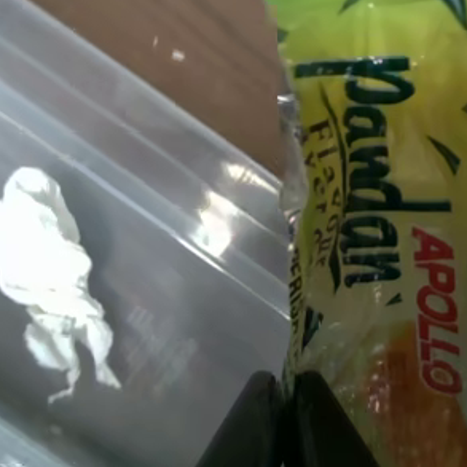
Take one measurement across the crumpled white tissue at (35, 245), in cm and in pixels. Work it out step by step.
Actual span ≈ 10.7 cm
Opposite edges: (14, 171), (76, 382)
Span in the image = sqrt((76 - 14)^2 + (382 - 171)^2) = 220 px
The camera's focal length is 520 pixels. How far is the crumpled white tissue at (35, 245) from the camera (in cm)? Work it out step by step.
Distance from the camera = focal length * actual span / span in the image = 520 * 10.7 / 220 = 25.3 cm
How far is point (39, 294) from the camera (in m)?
0.241
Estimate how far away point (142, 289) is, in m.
0.278
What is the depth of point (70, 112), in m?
0.263
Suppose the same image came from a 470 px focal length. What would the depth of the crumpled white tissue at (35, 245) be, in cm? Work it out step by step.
Distance from the camera = focal length * actual span / span in the image = 470 * 10.7 / 220 = 22.9 cm
